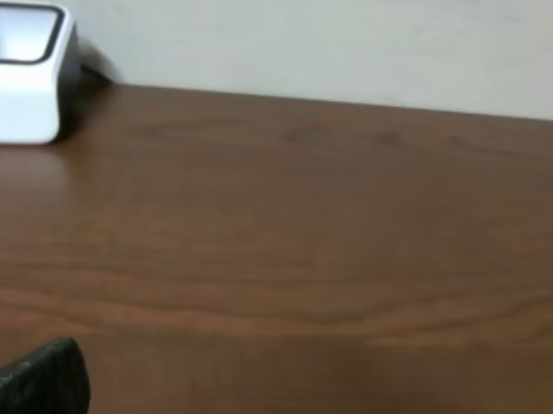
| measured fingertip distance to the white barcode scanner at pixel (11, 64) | 17 in |
